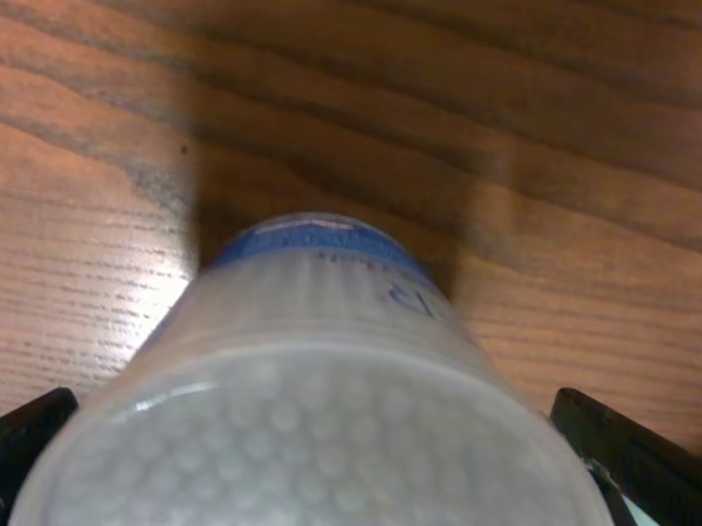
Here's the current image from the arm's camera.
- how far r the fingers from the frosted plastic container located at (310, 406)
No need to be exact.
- From the fingertips, the distance to the frosted plastic container located at (310, 406) comes to 4 cm.
